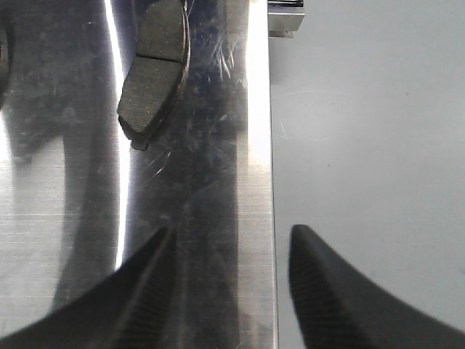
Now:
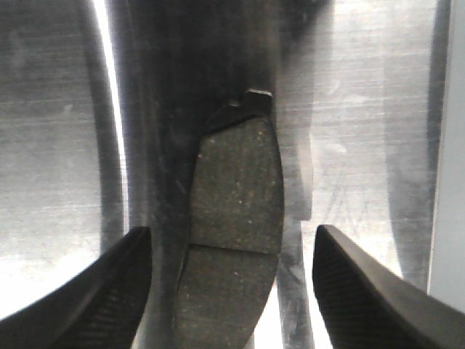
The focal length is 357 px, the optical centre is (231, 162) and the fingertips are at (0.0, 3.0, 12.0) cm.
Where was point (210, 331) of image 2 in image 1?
[138, 103]
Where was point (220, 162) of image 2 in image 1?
[155, 14]
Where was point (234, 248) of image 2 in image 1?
[157, 56]
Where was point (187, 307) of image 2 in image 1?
[127, 88]
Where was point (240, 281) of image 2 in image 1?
[159, 74]
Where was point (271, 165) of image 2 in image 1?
[179, 15]
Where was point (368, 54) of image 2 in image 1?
out of view
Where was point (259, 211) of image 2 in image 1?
[172, 36]
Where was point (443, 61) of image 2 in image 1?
out of view
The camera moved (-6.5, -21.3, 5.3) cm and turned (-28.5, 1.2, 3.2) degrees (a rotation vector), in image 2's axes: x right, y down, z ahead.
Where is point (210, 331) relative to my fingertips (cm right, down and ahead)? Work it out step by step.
Match in image 1: (138, 103)
Lens distortion: small
With the camera's turn undone = (138, 103) rotated by (28.5, -1.2, -3.2) degrees = (96, -109)
Disparity in y = -109 - 331 = -440 px
Pixels from centre = -109 - 162 = -271 px
Depth = (focal length * move down - pixels from centre * move ahead) / disparity = (357 * (-21.3) - (-271) * 5.3) / (-440) = (-7604.1 - (-1436.3)) / (-440) = -6167.8 / (-440) = 14.0 cm
Right of the camera = (x - centre x) * depth / focal length = (210 - 231) * 14.0 / 357 = -0.8 cm
Down from the camera = (y - centre y) * depth / focal length = (331 - 162) * 14.0 / 357 = 6.6 cm
From the fingertips = (right, down, depth) - fingertips = (-0.8, 6.6, 14.0) - (0.0, 3.0, 12.0) = (-0.8, 3.6, 2.0) cm
Between the fingers? no
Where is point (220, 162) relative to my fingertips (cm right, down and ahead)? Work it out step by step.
Match in image 1: (155, 14)
Lens distortion: small
With the camera's turn undone = (155, 14) rotated by (28.5, -1.2, -3.2) degrees = (91, -273)
Disparity in y = -273 - 162 = -435 px
Pixels from centre = -273 - 162 = -435 px
Depth = (focal length * move down - pixels from centre * move ahead) / disparity = (357 * (-21.3) - (-435) * 5.3) / (-435) = (-7604.1 - (-2305.5)) / (-435) = -5298.6 / (-435) = 12.2 cm
Right of the camera = (x - centre x) * depth / focal length = (220 - 231) * 12.2 / 357 = -0.4 cm
Down from the camera = (y - centre y) * depth / focal length = (162 - 162) * 12.2 / 357 = 0.0 cm
From the fingertips = (right, down, depth) - fingertips = (-0.4, 0.0, 12.2) - (0.0, 3.0, 12.0) = (-0.4, -3.0, 0.2) cm
Between the fingers? no
